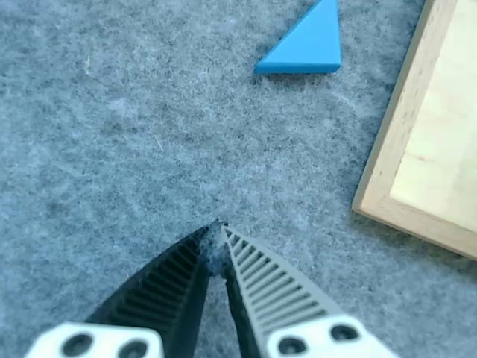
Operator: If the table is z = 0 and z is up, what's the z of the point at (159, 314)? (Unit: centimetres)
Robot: ~4.2 cm.
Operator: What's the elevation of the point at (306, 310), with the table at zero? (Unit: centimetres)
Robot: ~4.8 cm.
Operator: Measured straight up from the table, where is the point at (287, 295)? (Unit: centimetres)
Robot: ~4.2 cm.
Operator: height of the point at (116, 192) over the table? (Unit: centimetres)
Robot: ~0.0 cm.
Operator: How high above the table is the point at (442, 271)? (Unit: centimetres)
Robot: ~0.0 cm.
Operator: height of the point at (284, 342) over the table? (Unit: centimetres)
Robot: ~5.8 cm.
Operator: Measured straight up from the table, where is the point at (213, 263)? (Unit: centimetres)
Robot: ~1.6 cm.
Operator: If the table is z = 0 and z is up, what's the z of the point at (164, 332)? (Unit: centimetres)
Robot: ~4.8 cm.
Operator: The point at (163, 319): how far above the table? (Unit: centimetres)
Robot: ~4.3 cm.
